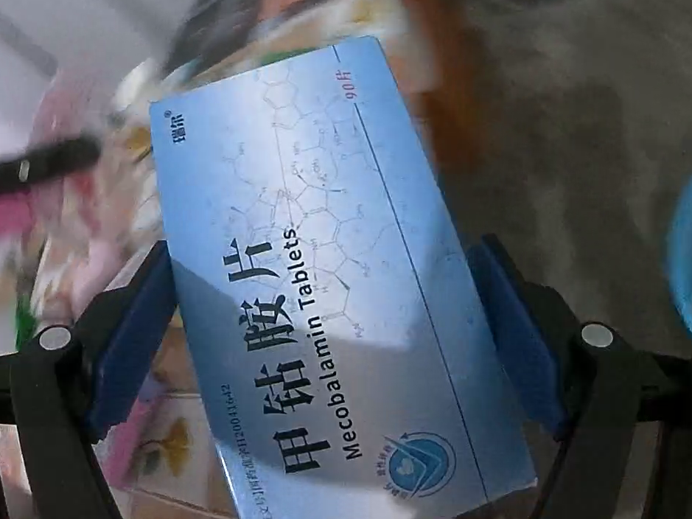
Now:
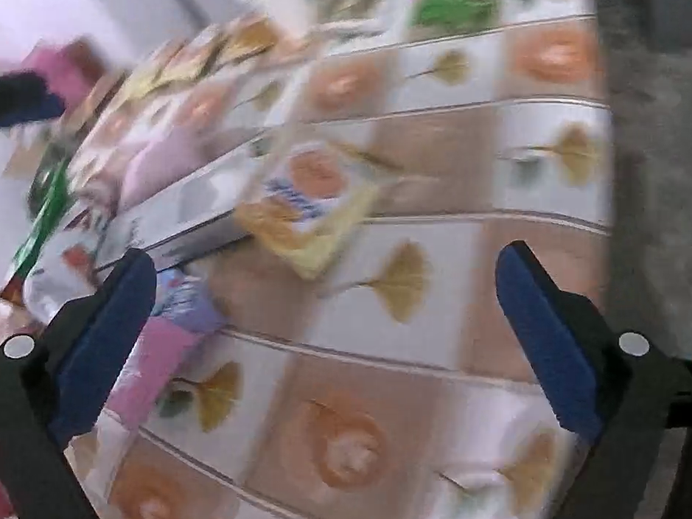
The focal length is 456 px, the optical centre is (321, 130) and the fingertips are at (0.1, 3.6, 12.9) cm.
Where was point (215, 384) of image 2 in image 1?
[173, 438]
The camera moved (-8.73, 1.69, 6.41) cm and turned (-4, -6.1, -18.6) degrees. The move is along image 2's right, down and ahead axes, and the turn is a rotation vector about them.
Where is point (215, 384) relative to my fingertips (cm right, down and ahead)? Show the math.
In image 1: (173, 438)
Lens distortion: too large to triangulate
Estimated depth ~ 25.4 cm
Right of the camera ~ -6.8 cm
Down from the camera ~ 16.3 cm
Offset = (right, down, depth) - fingertips = (-6.8, 16.3, 25.4) - (0.1, 3.6, 12.9) = (-6.9, 12.7, 12.5) cm
Between the fingers? no
